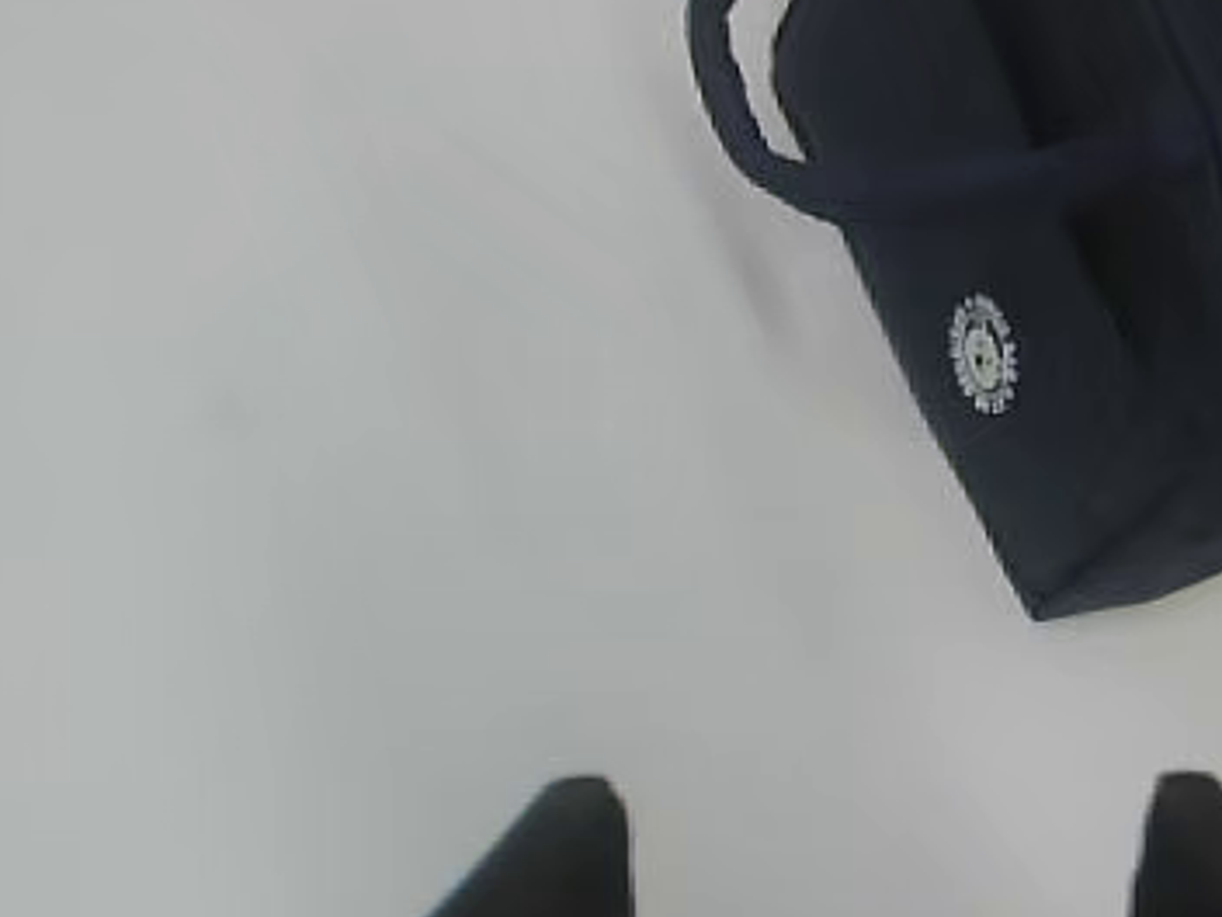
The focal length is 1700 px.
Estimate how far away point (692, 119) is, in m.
0.598
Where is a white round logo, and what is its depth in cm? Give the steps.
Position in the image: (980, 345)
Opposite edges: (976, 297), (992, 414)
Apparent span = sqrt((992 - 976)^2 + (414 - 297)^2) = 118 px
True span ≈ 3.5 cm
Depth = focal length * true span / apparent span = 1700 * 3.5 / 118 = 50.4 cm
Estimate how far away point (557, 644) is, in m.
0.522
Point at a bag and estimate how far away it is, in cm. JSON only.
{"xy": [1189, 112], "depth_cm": 38.7}
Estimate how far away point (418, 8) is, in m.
0.605
